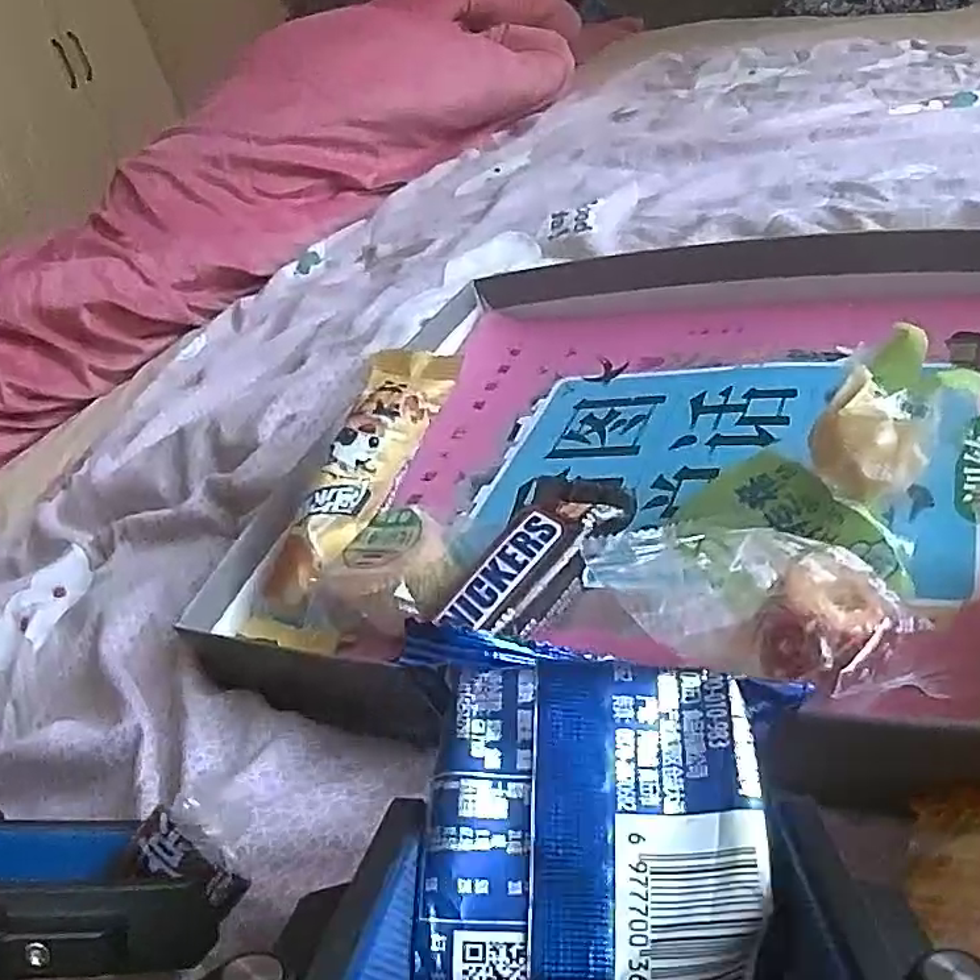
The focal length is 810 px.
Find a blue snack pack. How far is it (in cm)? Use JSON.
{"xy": [597, 825], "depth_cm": 10.8}
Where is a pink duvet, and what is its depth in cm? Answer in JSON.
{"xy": [340, 106], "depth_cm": 66.8}
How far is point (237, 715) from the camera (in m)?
0.22
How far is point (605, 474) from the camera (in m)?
0.27
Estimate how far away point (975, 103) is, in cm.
54.8
